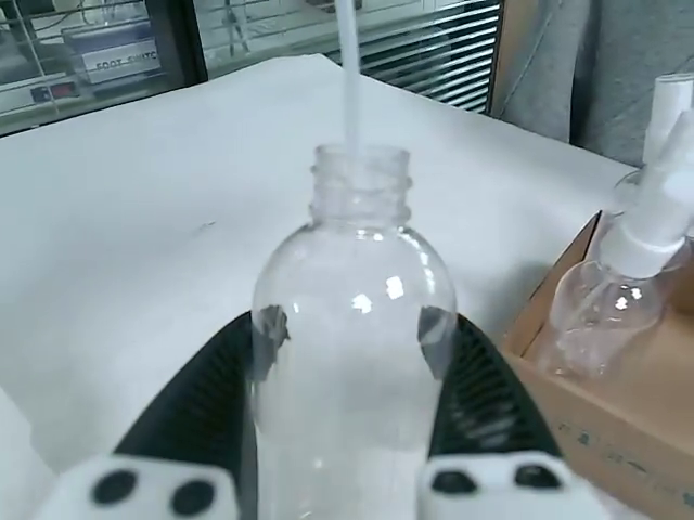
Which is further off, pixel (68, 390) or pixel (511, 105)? pixel (511, 105)
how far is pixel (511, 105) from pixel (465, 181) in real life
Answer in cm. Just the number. 10.9
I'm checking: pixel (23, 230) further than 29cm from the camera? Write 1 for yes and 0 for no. 1
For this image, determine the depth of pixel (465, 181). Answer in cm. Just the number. 49.6
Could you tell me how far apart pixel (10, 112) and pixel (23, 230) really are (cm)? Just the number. 30.5
